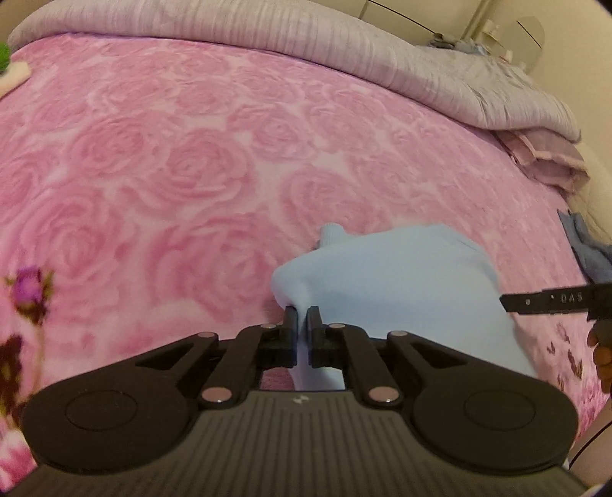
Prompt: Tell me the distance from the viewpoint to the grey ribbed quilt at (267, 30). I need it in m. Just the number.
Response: 0.481

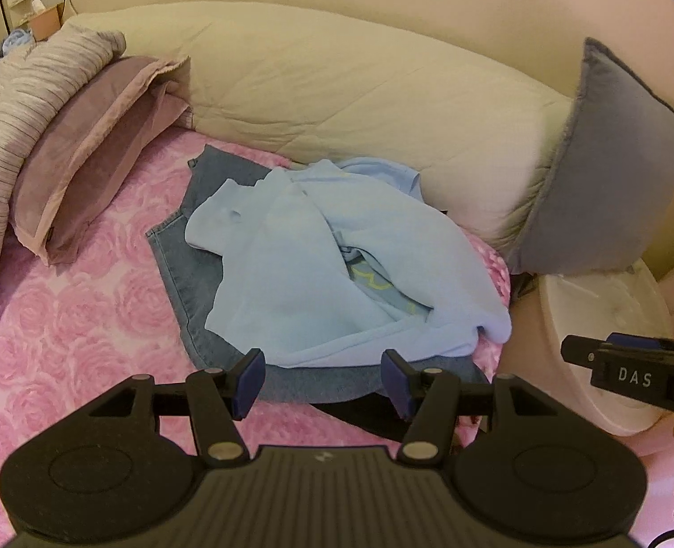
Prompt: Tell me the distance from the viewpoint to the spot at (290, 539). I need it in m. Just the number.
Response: 0.039

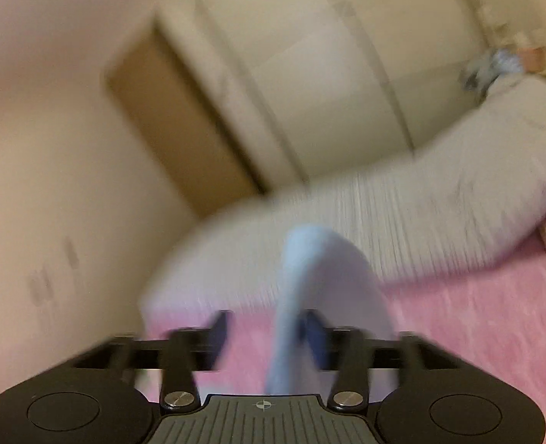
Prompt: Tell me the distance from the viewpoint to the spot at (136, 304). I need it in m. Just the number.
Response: 1.982

